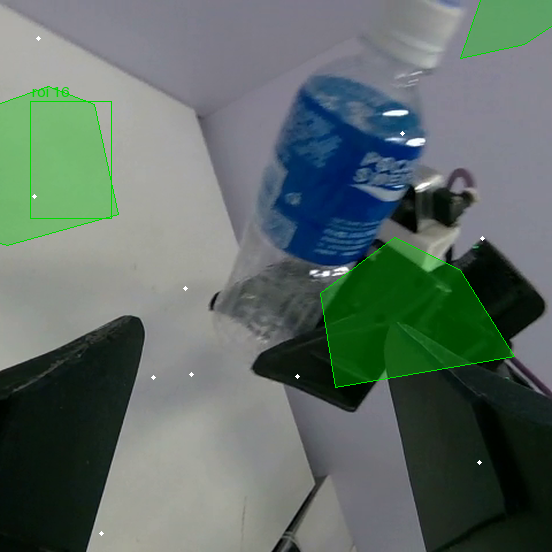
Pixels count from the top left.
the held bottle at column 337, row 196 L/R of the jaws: Right
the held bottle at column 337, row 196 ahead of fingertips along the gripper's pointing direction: 66 millimetres
